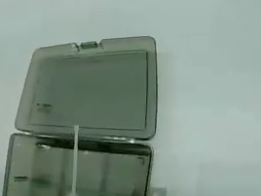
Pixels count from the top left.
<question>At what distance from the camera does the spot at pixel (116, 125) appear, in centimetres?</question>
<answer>20.5 cm.</answer>
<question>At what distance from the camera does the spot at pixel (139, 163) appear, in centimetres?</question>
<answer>21.5 cm.</answer>
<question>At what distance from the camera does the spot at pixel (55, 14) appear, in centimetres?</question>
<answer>30.9 cm.</answer>
